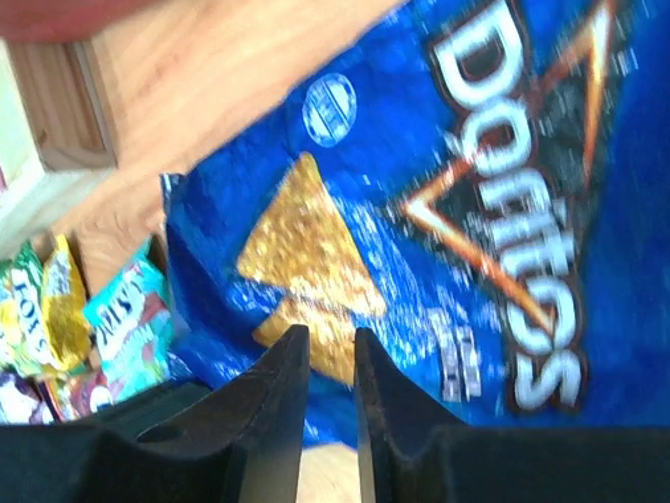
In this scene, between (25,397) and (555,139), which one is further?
(25,397)

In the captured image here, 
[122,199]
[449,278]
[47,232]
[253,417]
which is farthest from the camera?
[47,232]

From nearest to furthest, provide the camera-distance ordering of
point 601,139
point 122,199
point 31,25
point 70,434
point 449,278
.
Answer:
point 70,434 → point 601,139 → point 449,278 → point 31,25 → point 122,199

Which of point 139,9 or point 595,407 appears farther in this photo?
point 139,9

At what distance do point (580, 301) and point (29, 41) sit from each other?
1.253 ft

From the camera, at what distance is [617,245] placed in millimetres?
150

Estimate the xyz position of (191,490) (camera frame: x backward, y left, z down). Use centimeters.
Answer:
(-4.6, 1.3, 2.2)

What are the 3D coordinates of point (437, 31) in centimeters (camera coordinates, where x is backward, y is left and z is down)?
(-18.3, -3.6, -7.8)

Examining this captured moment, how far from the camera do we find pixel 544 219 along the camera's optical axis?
164 millimetres

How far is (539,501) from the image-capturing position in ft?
0.097

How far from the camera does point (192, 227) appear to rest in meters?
0.270

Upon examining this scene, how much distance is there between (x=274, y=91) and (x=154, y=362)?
8.02 inches

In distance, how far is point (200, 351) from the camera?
253mm

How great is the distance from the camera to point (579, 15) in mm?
154

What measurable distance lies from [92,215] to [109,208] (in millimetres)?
34

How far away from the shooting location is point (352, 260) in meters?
0.210

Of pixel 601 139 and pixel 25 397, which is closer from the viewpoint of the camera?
pixel 601 139

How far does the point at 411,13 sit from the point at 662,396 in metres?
0.152

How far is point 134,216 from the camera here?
0.389 metres

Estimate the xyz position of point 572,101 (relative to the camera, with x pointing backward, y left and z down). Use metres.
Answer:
(-0.158, -0.073, -0.046)

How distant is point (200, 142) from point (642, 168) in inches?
9.53

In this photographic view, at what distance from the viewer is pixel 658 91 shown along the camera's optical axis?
144 mm

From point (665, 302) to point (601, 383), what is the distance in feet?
0.101
